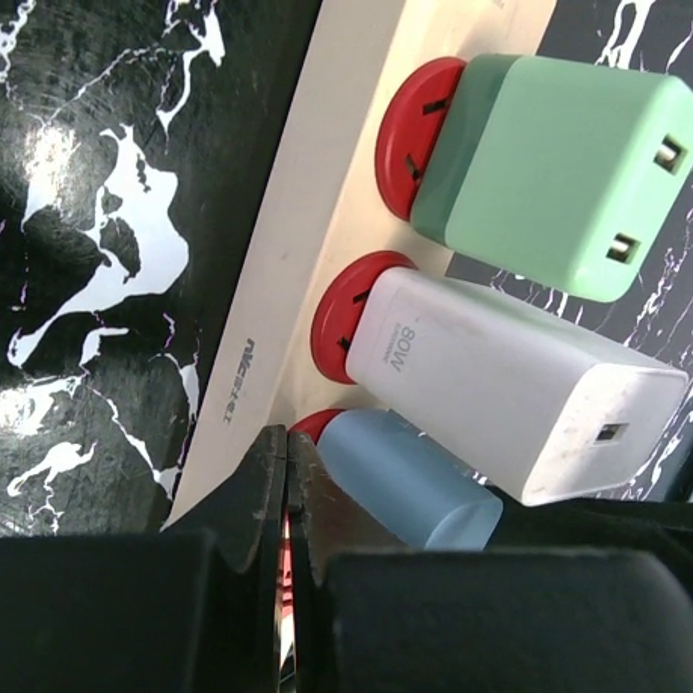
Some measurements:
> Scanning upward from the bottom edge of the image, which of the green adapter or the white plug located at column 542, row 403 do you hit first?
the white plug
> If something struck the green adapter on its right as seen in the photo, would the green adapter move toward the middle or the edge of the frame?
the middle
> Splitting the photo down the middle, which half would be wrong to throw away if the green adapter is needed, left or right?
right
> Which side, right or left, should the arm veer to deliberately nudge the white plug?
right
